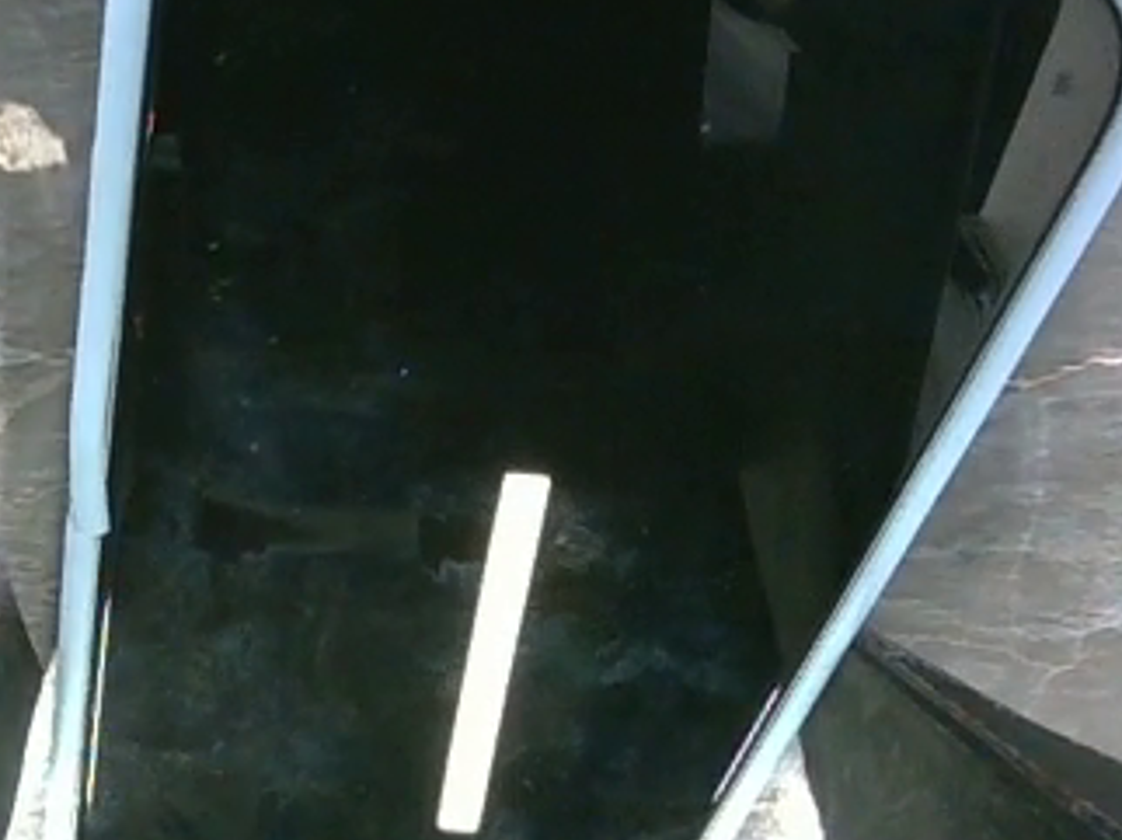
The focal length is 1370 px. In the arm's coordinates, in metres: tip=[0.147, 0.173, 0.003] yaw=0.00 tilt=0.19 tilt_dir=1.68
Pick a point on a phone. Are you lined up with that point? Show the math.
Phone: pixel (615, 155)
Spot straight below the gripper: (408, 646)
Error right in the image ≈ 0.016 m
Error up in the image ≈ 0.062 m
Image right, in the arm's axes = (cos(yaw), sin(yaw)) = (cos(0.00), sin(0.00)) = (1.000, 0.000)
Image up, in the arm's axes = (-sin(yaw), cos(yaw)) = (0.000, 1.000)
Move = error right * image right + error up * image up = 0.016 * (1.000, 0.000) + 0.062 * (0.000, 1.000) = (0.016, 0.062) m
Goal = tip + move = (0.147, 0.173) + (0.016, 0.062) = (0.163, 0.235) m
Length of the move = sqrt(0.016^2 + 0.062^2) = 0.064 m
Lined up (within 0.02 m)? 0.064 >= 0.02, so no
